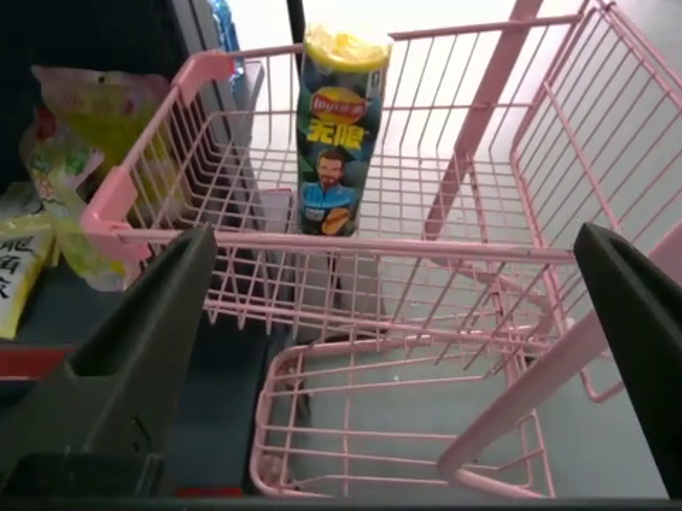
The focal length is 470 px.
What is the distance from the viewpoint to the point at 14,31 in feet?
1.743

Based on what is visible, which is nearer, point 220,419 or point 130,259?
point 130,259

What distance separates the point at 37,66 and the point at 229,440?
600 mm

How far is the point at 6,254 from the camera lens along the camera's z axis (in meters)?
0.563

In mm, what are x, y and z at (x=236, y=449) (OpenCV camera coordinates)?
(-172, 321, 774)

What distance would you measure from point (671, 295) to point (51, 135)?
1.837ft

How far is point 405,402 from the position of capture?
953mm

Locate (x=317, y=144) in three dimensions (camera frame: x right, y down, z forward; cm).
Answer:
(-2.0, -9.6, 40.5)

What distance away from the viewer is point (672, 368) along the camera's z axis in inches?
3.32

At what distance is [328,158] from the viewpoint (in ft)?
1.347

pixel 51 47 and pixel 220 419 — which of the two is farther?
pixel 220 419

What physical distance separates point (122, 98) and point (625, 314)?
1.858 feet

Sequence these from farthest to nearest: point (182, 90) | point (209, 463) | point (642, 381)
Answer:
point (209, 463), point (182, 90), point (642, 381)

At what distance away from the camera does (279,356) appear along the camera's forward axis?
35.97 inches

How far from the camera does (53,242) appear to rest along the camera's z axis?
59.7 cm

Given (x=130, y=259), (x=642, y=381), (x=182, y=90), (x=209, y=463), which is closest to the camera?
(x=642, y=381)

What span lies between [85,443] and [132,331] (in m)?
0.028

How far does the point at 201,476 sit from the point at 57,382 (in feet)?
2.527

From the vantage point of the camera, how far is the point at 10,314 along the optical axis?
1.691 feet

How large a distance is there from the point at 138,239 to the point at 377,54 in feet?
0.700

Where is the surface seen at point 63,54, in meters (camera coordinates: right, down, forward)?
(-0.323, -0.234, 0.550)

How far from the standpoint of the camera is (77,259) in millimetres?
524

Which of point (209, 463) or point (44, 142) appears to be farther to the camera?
point (209, 463)
